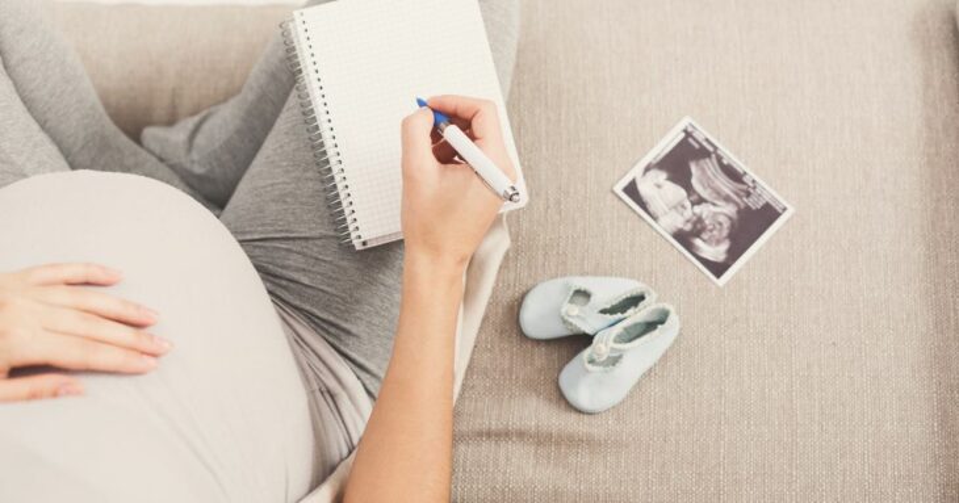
The distance from the ultrasound photo near (703, 201) to the pale blue baby shoe near (581, 305) is 0.16m.
Along the camera's viewing axis, the spot at pixel (619, 32) is 1.01m out.
The estimated depth of the pale blue baby shoe near (581, 305) from the camera is 0.92m.
